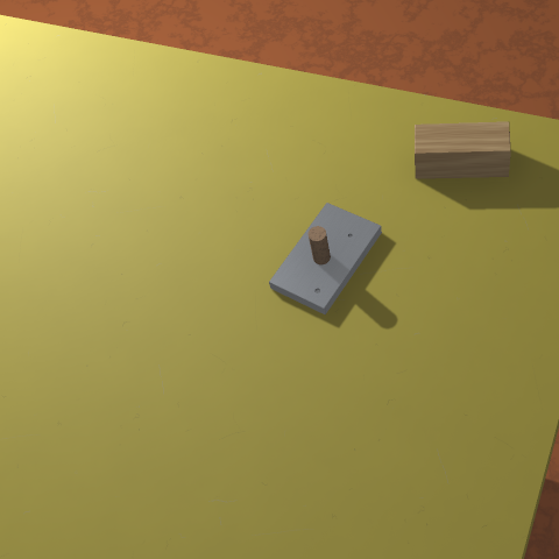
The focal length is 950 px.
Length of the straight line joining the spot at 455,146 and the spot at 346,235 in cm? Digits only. 16.0
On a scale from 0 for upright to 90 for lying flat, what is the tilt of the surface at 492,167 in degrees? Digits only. 0
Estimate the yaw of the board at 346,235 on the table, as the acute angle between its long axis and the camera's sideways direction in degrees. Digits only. 57
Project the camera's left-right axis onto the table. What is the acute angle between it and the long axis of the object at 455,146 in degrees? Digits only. 5
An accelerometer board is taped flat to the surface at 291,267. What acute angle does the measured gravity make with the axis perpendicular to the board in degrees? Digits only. 0
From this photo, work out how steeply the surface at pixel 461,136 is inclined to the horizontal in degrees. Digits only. 0
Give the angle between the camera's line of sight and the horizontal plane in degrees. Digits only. 56
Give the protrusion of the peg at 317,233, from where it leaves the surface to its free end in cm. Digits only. 4.6
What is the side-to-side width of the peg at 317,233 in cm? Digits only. 2.0
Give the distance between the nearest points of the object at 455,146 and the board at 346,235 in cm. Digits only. 8.4
